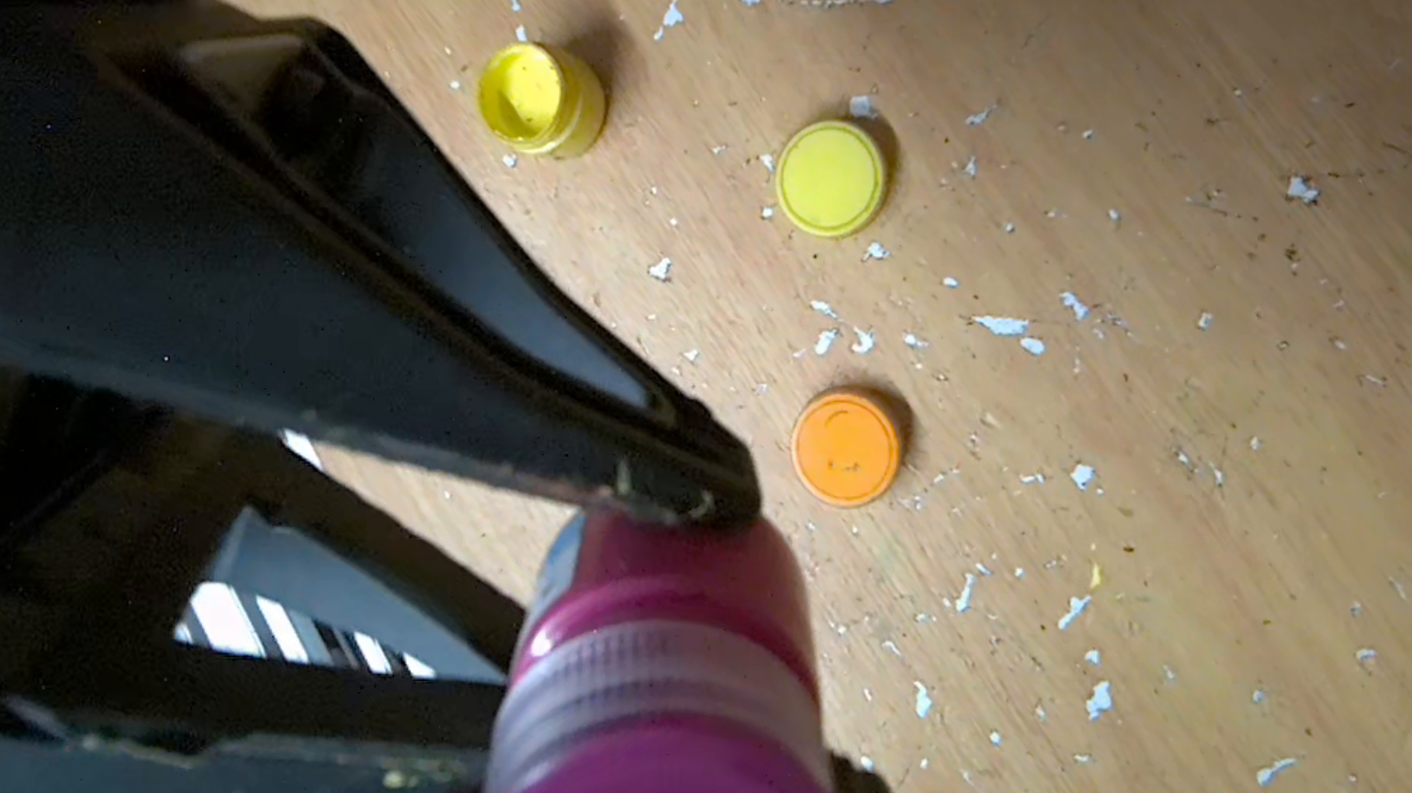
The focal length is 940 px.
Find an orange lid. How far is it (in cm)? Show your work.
Position in the image: (842, 439)
Opposite edges: (847, 390), (847, 506)
Size in pixels = 506 − 390 = 116 px
True size ≈ 3.3 cm
Depth = focal length × true size / size in pixels = 940 × 3.3 / 116 = 26.7 cm
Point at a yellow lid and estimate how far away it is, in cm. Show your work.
Position in the image: (832, 166)
Opposite edges: (777, 179), (886, 179)
Size in pixels = 886 − 777 = 109 px
True size ≈ 3.2 cm
Depth = focal length × true size / size in pixels = 940 × 3.2 / 109 = 27.6 cm
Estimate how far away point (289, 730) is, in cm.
9.5
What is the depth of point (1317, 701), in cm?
25.3
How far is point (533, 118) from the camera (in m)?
0.293
